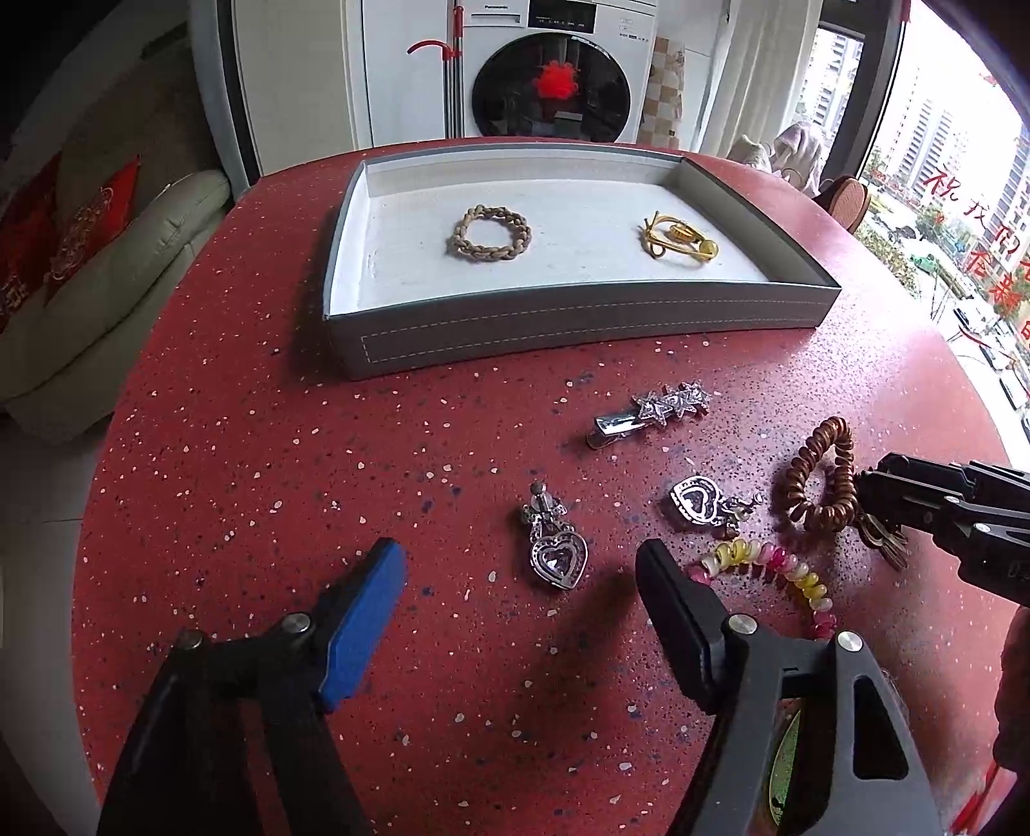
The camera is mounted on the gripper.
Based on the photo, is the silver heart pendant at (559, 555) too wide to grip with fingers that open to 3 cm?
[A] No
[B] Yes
[A]
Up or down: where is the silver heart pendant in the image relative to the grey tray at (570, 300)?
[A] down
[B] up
[A]
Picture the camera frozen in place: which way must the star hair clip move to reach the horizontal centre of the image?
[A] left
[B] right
[A]
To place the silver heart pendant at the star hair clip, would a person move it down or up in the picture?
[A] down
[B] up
[B]
